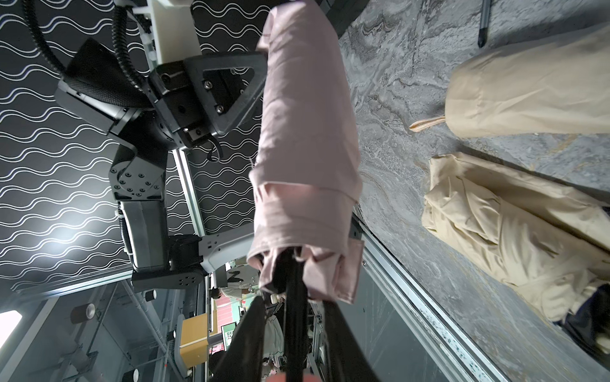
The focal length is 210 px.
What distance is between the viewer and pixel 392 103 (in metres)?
0.334

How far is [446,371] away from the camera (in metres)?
0.314

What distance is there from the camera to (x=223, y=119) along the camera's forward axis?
0.214 metres

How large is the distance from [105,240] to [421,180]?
0.881m

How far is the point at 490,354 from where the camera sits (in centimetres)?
25.5

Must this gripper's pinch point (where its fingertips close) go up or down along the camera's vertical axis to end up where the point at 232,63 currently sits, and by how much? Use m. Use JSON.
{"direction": "up", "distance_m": 0.155}

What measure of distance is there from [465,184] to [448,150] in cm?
6.0

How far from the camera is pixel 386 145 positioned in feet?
1.180

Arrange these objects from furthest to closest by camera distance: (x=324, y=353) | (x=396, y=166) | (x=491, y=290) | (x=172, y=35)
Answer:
(x=396, y=166) > (x=491, y=290) > (x=172, y=35) > (x=324, y=353)

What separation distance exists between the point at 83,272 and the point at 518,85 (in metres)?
1.061

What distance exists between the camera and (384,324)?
443 mm

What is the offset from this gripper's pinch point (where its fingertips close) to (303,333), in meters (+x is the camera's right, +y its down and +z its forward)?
(0.002, -0.007, -0.027)

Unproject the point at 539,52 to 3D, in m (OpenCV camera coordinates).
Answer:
(0.173, -0.089, 0.151)

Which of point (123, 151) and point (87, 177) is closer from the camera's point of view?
point (123, 151)

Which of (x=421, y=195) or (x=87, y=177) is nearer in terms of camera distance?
(x=421, y=195)

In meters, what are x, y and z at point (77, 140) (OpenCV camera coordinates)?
(-0.556, -0.110, 0.541)

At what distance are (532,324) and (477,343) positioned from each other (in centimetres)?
7.8

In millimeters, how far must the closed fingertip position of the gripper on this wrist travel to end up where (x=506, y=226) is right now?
205

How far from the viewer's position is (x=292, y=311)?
72 mm

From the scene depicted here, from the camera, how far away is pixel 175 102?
203 mm

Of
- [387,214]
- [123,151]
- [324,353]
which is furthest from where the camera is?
[387,214]

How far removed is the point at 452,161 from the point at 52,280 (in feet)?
3.545

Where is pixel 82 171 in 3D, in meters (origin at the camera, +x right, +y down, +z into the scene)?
(-0.573, -0.040, 0.573)

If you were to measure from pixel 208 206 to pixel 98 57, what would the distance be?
57.1cm

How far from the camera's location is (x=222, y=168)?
0.712 m

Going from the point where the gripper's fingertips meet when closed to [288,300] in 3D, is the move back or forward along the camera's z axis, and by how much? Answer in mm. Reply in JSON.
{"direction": "back", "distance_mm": 23}
